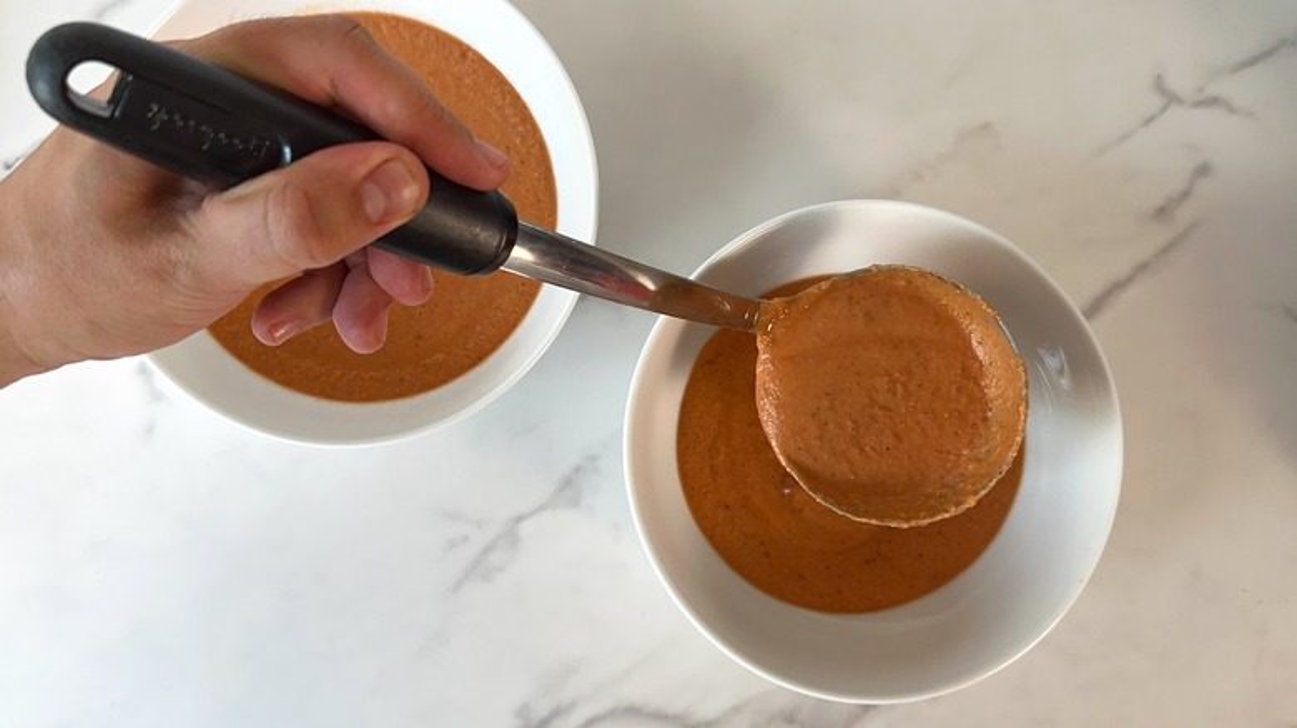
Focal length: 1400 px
[request] Could you estimate how far the ladle at (293,128) is from the camera? Use a full sentence.
[reply] The distance between the camera and the ladle at (293,128) comes out to 38.0 cm.
[request] Can you estimate how far the white ceramic bowl at (1015,555) is from the ladle at (293,128)? Answer in a sentence.
[reply] The vector from the ladle at (293,128) to the white ceramic bowl at (1015,555) has a length of 30.2 cm.
[request] Is the white ceramic bowl at (1015,555) more than 70 cm from where the picture was taken? Return a boolean.
[reply] False
